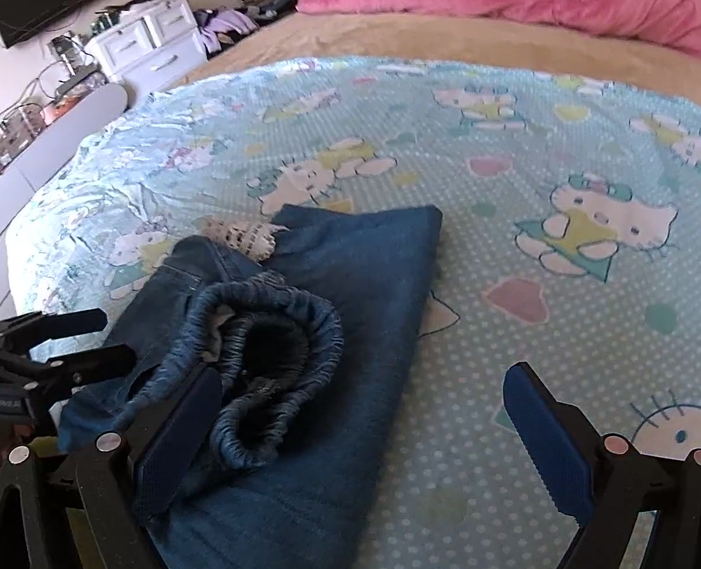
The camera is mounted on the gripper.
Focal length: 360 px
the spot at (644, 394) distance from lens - 5 inches
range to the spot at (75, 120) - 43 inches
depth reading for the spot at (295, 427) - 6 inches
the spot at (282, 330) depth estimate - 6 inches
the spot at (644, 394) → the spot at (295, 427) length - 6 inches
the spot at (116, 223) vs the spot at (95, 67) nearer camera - The spot at (116, 223)
